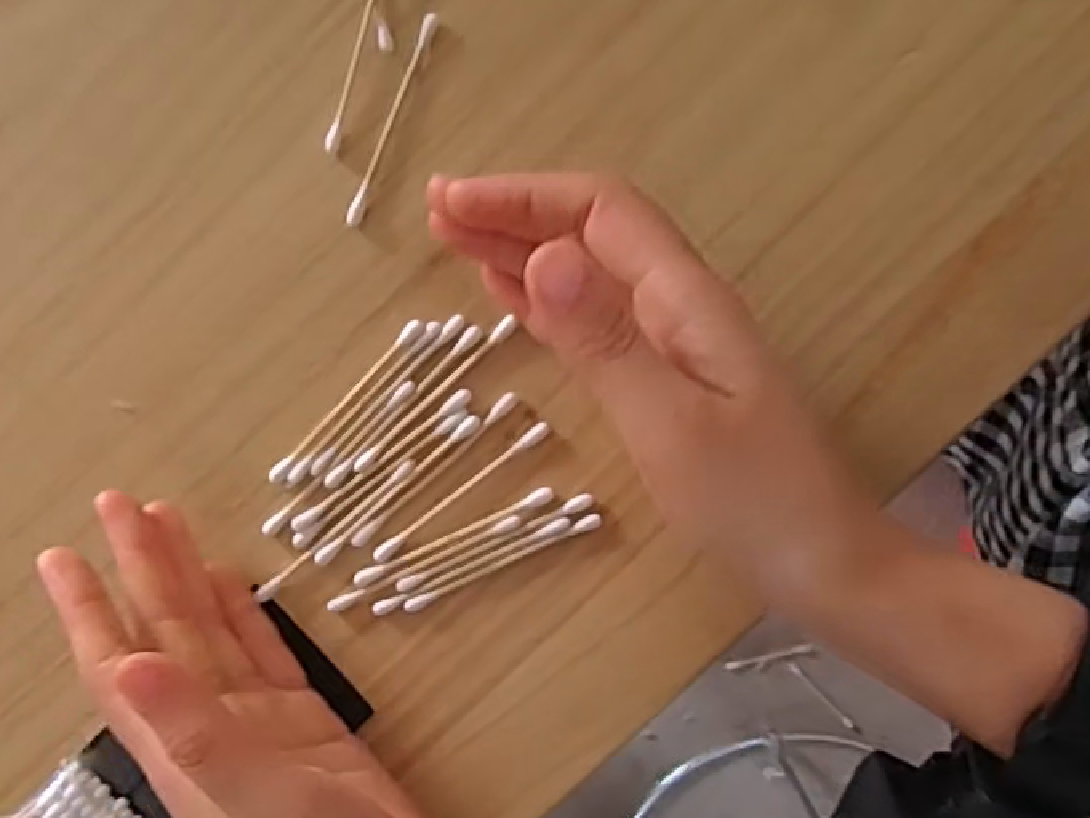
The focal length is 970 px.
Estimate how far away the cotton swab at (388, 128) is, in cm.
30.5
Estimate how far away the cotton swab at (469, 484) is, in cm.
31.0
